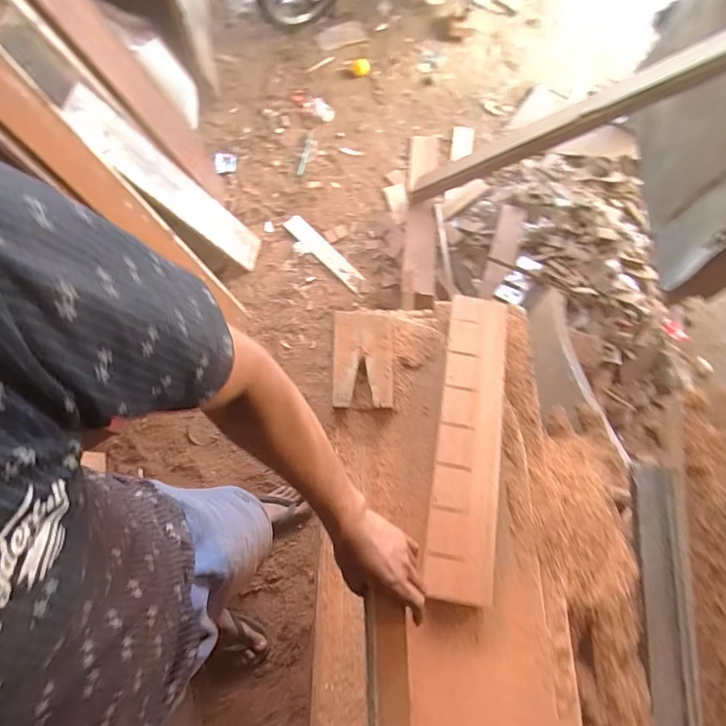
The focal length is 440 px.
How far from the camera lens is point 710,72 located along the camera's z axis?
1.02 m

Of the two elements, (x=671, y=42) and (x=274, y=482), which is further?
(x=671, y=42)

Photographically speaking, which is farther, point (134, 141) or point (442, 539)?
point (134, 141)

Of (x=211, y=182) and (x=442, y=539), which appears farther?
(x=211, y=182)

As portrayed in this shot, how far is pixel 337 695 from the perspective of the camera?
681 millimetres

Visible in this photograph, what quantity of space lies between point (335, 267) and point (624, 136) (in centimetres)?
151.1

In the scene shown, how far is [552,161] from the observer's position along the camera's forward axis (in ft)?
6.34

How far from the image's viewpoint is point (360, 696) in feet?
2.22

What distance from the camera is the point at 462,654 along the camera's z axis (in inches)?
28.08

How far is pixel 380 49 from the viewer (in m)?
2.20

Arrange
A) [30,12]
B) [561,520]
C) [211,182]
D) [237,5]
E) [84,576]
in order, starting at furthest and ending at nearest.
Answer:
[237,5]
[211,182]
[30,12]
[561,520]
[84,576]

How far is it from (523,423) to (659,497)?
328 mm

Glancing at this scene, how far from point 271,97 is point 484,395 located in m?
1.95

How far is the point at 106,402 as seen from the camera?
22.0 centimetres

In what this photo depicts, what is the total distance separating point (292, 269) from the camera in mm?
1707

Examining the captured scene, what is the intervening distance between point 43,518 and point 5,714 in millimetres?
89

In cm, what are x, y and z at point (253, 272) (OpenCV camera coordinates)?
(-41.9, -34.6, 169.1)

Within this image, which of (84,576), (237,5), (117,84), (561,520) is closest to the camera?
(84,576)

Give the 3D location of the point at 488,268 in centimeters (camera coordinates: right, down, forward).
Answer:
(46.5, -35.0, 163.5)

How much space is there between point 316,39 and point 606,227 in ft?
5.45

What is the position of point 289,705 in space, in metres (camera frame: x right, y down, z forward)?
(-0.200, 0.930, 1.200)

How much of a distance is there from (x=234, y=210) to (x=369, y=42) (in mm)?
1162

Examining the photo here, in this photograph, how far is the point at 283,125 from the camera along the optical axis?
201.9cm
